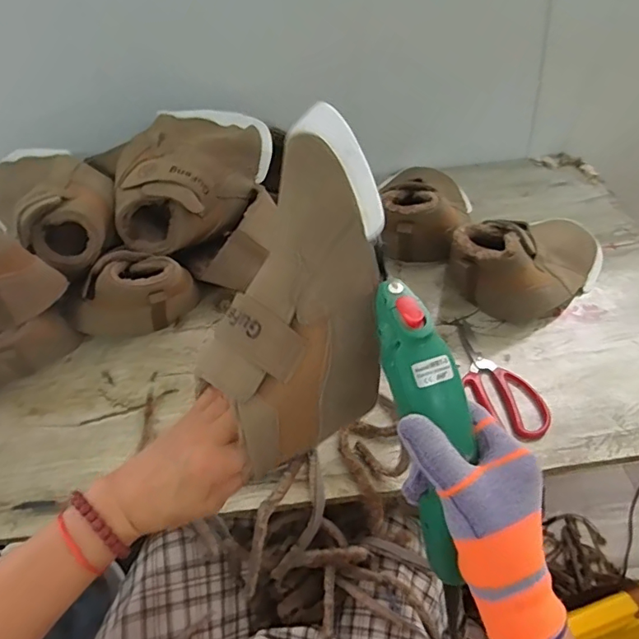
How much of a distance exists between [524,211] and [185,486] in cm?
75.4

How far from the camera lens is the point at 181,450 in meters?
0.367

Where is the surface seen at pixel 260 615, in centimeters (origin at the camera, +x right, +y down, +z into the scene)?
(-6.4, 32.4, 54.3)

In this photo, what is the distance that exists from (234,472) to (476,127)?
0.795 m

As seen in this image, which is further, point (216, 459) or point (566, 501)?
point (566, 501)

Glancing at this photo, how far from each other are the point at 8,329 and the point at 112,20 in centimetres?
69.1

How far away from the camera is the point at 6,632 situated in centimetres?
32.7

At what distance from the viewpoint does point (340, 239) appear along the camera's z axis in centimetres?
34.5

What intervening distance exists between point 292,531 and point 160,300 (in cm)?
32.1

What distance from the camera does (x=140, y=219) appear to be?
2.216 feet

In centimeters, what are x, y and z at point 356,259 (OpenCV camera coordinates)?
(2.5, -4.1, 34.0)

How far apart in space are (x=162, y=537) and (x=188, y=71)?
0.952m

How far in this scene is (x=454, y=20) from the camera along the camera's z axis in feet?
2.578

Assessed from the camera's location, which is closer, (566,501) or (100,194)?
(100,194)

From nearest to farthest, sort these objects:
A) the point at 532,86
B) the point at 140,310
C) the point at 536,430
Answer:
the point at 536,430
the point at 140,310
the point at 532,86

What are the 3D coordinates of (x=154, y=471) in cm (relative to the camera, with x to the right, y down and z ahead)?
(-12.2, 11.2, 36.7)

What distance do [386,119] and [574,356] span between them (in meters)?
0.512

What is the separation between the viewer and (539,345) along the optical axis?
67.4cm

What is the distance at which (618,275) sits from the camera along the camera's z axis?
76.6 centimetres

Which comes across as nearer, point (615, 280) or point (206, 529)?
point (206, 529)

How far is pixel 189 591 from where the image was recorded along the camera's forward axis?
1.645 feet

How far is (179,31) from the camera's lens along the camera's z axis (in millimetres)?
1022

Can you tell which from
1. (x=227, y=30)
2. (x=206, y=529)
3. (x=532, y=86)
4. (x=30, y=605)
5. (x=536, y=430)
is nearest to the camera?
(x=30, y=605)
